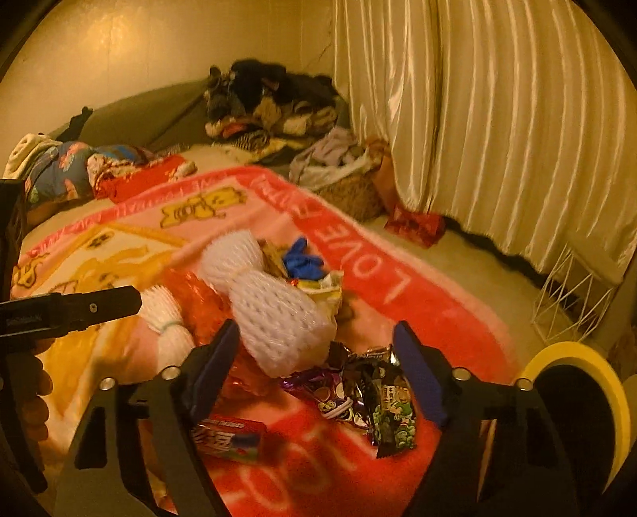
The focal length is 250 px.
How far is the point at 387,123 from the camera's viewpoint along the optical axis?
4.109ft

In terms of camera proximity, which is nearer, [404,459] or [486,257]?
[404,459]

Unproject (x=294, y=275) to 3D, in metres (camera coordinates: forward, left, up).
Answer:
(0.274, 0.025, -0.015)

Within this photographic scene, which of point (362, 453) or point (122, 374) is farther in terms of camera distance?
point (122, 374)

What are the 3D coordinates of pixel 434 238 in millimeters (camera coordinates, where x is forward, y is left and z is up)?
(1299, -681, 137)

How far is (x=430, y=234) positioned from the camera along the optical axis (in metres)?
1.281

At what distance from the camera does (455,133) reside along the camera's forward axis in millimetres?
1021

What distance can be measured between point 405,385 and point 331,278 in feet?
0.446

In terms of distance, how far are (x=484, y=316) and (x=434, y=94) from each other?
1265mm

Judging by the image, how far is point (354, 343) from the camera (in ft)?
0.740

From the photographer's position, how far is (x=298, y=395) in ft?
0.532

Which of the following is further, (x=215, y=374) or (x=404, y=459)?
(x=404, y=459)

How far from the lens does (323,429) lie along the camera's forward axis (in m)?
0.155

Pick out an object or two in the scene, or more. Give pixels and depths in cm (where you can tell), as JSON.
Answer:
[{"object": "curtain", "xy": [498, 119], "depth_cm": 78.3}, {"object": "foam net", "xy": [279, 318]}, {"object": "yellow-rimmed bin", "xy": [577, 398]}, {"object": "white wire stool", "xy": [573, 294]}, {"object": "red candy pack", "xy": [227, 434], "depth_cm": 12.1}]

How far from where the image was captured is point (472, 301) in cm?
26.2

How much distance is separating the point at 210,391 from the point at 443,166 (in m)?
1.447

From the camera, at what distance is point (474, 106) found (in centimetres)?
85.4

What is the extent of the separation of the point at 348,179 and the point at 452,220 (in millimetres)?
695
